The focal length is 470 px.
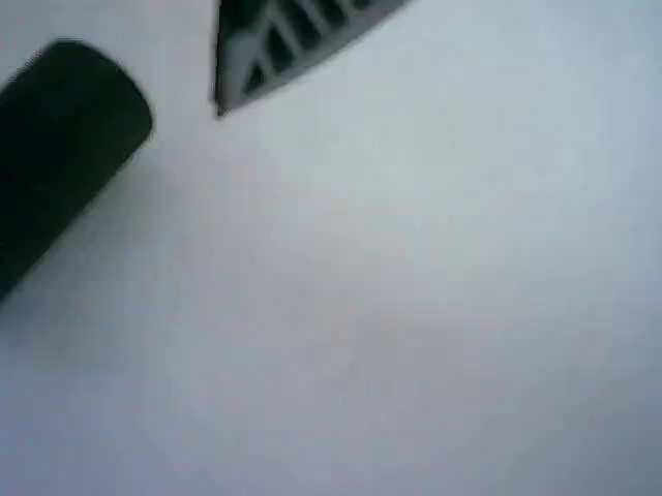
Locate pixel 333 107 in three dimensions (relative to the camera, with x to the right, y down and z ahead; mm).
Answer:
(3, -45, 159)

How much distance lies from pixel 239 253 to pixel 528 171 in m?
0.111

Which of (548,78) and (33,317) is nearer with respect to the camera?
(548,78)

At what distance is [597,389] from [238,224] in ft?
0.542

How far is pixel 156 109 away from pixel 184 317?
0.293 feet

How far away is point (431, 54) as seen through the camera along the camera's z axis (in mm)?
148

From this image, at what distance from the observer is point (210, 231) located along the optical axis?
0.606ft

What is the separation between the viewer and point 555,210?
166 millimetres

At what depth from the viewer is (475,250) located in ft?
0.579

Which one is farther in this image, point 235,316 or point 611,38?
point 235,316

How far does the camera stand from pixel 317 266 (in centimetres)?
18.7

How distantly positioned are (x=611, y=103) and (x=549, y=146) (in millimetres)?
21

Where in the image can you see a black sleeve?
(57, 135)

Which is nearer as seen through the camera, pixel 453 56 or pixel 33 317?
pixel 453 56

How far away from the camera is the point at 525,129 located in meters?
0.155

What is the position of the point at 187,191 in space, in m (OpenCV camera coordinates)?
(-0.052, -0.019, 0.178)

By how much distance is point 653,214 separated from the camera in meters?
0.164

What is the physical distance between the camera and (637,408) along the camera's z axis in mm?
203
